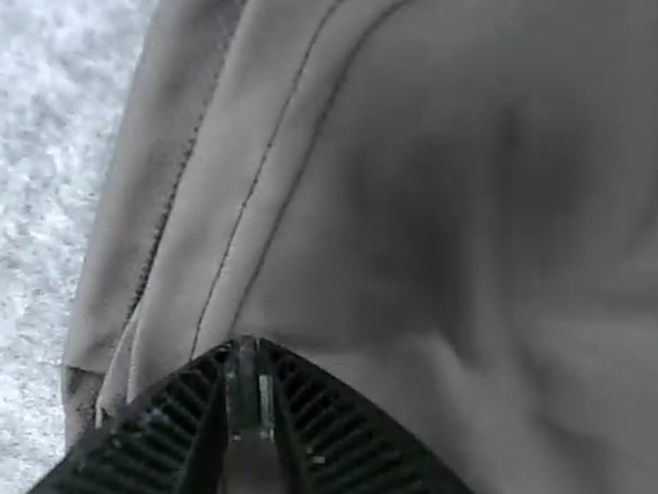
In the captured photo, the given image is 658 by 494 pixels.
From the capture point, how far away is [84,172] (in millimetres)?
112

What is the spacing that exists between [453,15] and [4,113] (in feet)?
0.25

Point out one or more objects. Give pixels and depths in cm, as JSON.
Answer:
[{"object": "olive fabric", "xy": [476, 178], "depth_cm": 10.7}]

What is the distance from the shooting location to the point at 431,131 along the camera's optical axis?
0.10 metres

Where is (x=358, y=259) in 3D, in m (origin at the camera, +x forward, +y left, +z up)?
(0.119, -0.006, -0.002)

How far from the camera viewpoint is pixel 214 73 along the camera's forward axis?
0.319ft

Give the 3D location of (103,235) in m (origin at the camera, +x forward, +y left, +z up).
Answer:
(0.116, 0.043, 0.002)

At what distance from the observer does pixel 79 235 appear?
12.0 centimetres

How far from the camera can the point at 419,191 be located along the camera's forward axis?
4.31 inches

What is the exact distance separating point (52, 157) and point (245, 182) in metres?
0.04

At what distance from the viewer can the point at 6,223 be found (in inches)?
4.70

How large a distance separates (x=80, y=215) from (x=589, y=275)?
0.314ft

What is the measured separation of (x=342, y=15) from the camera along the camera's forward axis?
91mm

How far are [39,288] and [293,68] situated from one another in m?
0.07

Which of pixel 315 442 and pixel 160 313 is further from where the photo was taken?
pixel 160 313

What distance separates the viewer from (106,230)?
0.377 feet

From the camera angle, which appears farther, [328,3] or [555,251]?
[555,251]

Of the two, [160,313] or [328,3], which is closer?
[328,3]
